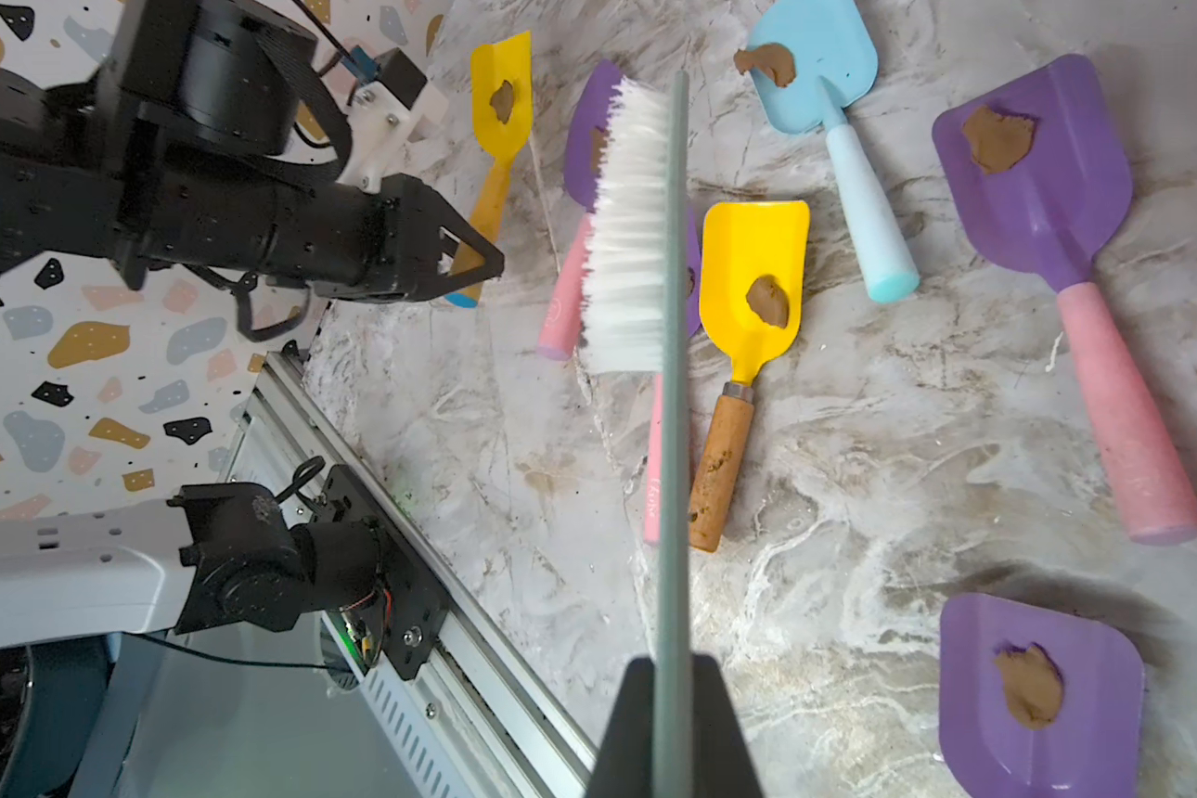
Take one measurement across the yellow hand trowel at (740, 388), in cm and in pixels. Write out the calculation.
Actual span ~ 16.3 cm
Edge pixels: (730, 506), (758, 202)
Span in pixels = sqrt((758 - 730)**2 + (506 - 202)**2) = 305 px
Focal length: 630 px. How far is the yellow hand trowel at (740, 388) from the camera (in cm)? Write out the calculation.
Distance from the camera = focal length * actual span / span in pixels = 630 * 16.3 / 305 = 33.7 cm
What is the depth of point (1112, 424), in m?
0.250
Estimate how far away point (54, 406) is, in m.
0.598
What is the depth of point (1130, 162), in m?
0.285
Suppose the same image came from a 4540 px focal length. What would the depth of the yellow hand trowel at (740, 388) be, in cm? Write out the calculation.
Distance from the camera = focal length * actual span / span in pixels = 4540 * 16.3 / 305 = 242.6 cm
